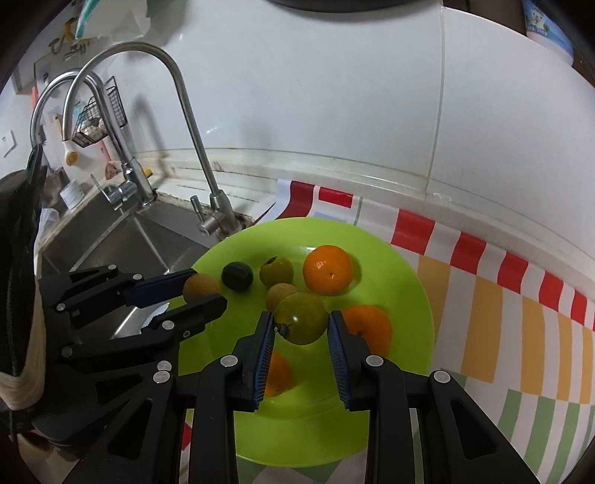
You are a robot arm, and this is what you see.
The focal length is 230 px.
Find out if the point at (286, 390) is farther than 4.4 inches from the camera
Yes or no?
yes
how far away is the lime-green plate at (394, 268) from the camera in this shot
(in inches) No need to be exact.
7 inches
Give a pixel on the larger green fruit, and its distance along the optical axis in inches.
(301, 318), 4 inches
Please report the distance between the lens and the point at (275, 151). (in inches) No need to be exact.
11 inches
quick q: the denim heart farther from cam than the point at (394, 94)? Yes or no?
not found
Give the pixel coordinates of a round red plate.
not in frame
